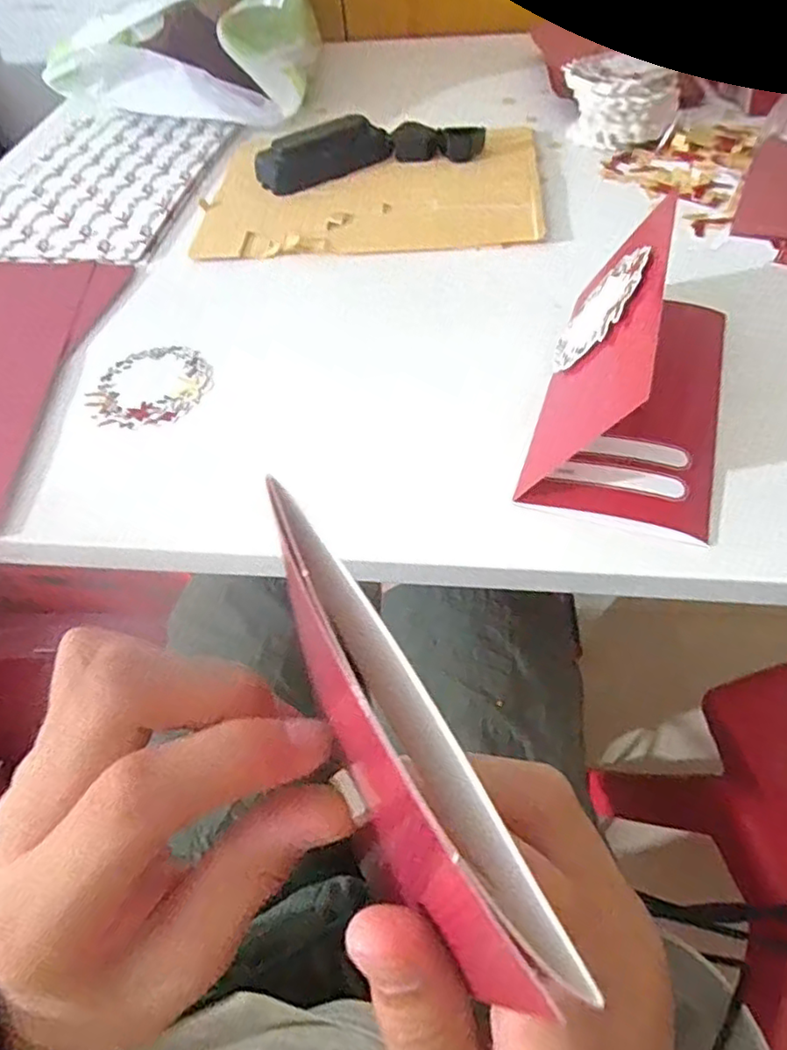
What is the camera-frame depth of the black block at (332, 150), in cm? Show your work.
Opposite edges: (256, 177), (387, 132)
Actual span across the view ≈ 11.3 cm
Span in pixels = √((387 - 256)² + (177 - 132)²) = 139 px
Focal length ≈ 610 px
Distance = focal length · actual span / span in pixels = 610 · 11.3 / 139 = 49.6 cm
